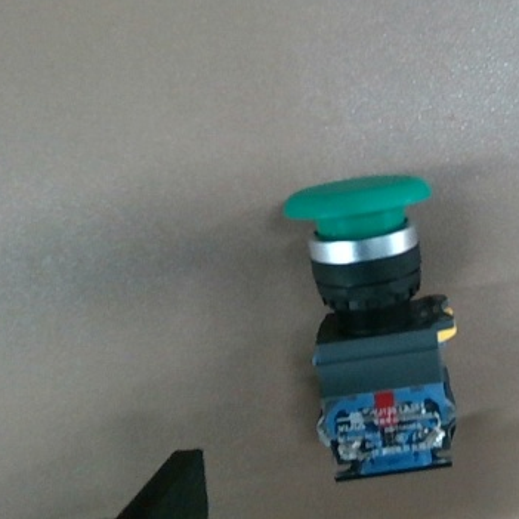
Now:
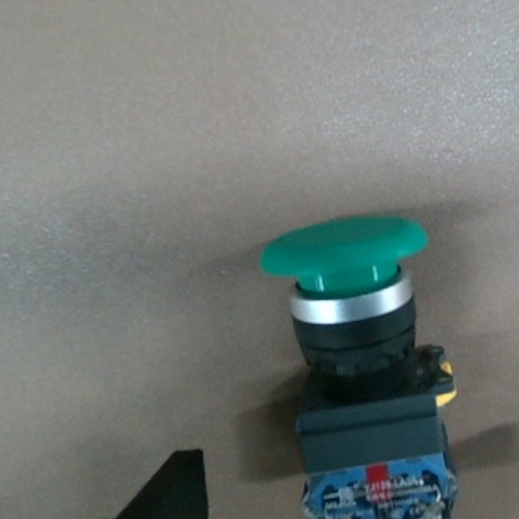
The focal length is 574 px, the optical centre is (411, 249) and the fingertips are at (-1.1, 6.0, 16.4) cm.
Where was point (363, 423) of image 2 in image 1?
[372, 354]
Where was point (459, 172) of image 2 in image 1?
[462, 137]
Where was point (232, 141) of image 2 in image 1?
[259, 107]
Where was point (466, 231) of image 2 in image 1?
[468, 192]
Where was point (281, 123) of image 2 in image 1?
[303, 91]
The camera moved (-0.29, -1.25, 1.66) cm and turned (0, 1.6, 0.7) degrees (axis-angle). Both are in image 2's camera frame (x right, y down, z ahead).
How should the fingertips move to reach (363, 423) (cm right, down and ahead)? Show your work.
In image 1: (372, 354)
Lens distortion: small
Without the rotation = (372, 354) rotated by (0, -1.6, -0.7) degrees = (357, 355)
Shift in y = 355 - 423 = -68 px
Pixels from centre = 355 - 249 = 106 px
Depth = (focal length × move down - pixels from centre × move ahead) / shift = (574 × (-1.25) - 106 × 1.66) / (-68) = (-717.5 - 175.96) / (-68) = -893.46 / (-68) = 13.1 cm
Right of the camera = (x - centre x) × depth / focal length = (363 - 411) × 13.1 / 574 = -1.1 cm
Down from the camera = (y - centre y) × depth / focal length = (423 - 249) × 13.1 / 574 = 4.0 cm
Offset = (right, down, depth) - fingertips = (-1.1, 4.0, 13.1) - (-1.1, 6.0, 16.4) = (0.0, -2.0, -3.3) cm
Is that point where the fingertips would close? no
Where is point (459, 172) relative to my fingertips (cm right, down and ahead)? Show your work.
In image 1: (462, 137)
Lens distortion: small
Without the rotation = (462, 137) rotated by (0, -1.6, -0.7) degrees = (445, 137)
Shift in y = 137 - 172 = -35 px
Pixels from centre = 137 - 249 = -112 px
Depth = (focal length × move down - pixels from centre × move ahead) / shift = (574 × (-1.25) - (-112) × 1.66) / (-35) = (-717.5 - (-185.92)) / (-35) = -531.58 / (-35) = 15.2 cm
Right of the camera = (x - centre x) × depth / focal length = (459 - 411) × 15.2 / 574 = 1.3 cm
Down from the camera = (y - centre y) × depth / focal length = (172 - 249) × 15.2 / 574 = -2.0 cm
Offset = (right, down, depth) - fingertips = (1.3, -2.0, 15.2) - (-1.1, 6.0, 16.4) = (2.4, -8.0, -1.2) cm
Is that point where the fingertips would close? no
